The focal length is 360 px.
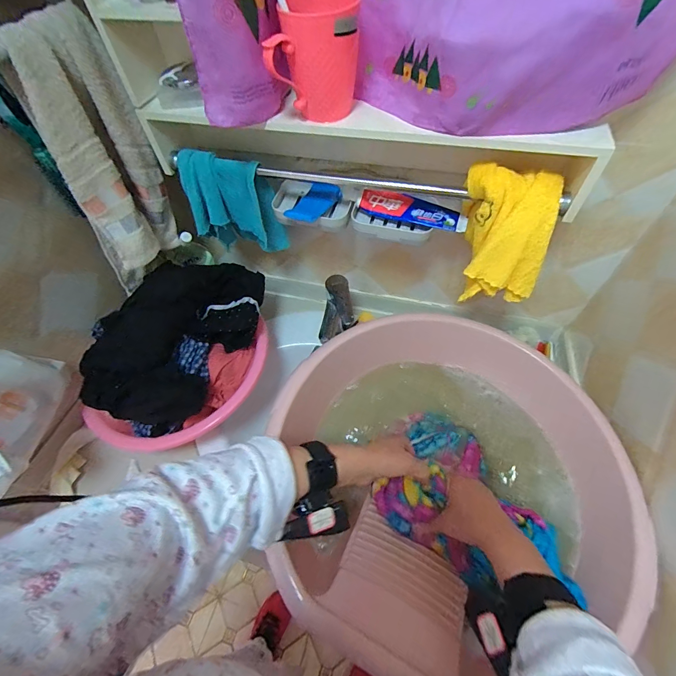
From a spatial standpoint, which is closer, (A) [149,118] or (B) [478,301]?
(A) [149,118]

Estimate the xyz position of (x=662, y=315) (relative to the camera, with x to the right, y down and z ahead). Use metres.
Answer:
(0.431, -0.032, 0.474)

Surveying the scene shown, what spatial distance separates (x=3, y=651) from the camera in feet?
0.578

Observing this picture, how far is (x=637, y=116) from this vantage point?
42.2cm

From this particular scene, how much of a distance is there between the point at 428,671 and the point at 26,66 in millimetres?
779

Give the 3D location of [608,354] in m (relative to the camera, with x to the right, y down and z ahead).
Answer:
(0.440, 0.025, 0.584)

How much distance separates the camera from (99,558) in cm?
23.3

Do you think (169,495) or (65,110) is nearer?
(169,495)

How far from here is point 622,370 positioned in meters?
0.542

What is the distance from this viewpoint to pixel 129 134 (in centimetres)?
49.2

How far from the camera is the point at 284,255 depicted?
779 mm

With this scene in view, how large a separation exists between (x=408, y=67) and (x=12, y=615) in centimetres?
55.4

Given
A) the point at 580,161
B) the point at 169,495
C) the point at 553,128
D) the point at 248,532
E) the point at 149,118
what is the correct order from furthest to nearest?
the point at 149,118, the point at 580,161, the point at 553,128, the point at 248,532, the point at 169,495

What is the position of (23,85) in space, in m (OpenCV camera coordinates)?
(-0.346, -0.278, 0.372)

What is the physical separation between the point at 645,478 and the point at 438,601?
30.3 centimetres

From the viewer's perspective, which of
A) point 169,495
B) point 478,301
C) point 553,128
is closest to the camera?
point 169,495

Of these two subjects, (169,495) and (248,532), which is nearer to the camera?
(169,495)

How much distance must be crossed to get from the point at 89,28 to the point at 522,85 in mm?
511

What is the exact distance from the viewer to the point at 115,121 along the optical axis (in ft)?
1.534

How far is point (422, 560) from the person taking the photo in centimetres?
44.9

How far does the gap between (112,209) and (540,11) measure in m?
0.554

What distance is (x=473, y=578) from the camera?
42.9 centimetres

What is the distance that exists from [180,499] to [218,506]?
0.034 meters
